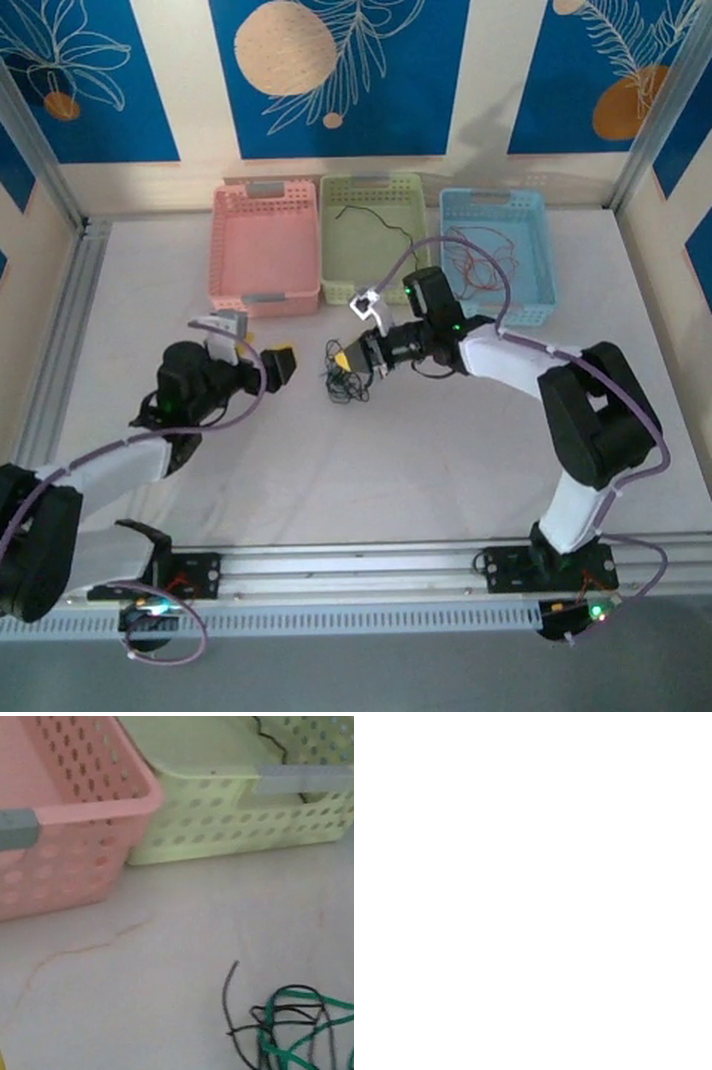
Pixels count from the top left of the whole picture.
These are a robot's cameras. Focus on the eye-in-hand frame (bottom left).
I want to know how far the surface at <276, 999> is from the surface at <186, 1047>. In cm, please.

6.3 centimetres or so.

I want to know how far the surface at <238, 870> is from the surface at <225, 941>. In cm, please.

6.5 centimetres or so.

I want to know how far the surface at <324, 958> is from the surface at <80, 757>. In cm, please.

19.6 centimetres or so.

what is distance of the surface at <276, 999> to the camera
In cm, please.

Estimated at 28.9 centimetres.

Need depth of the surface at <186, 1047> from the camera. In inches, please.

I'd estimate 10.1 inches.

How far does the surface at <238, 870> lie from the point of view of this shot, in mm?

I'd estimate 353 millimetres.

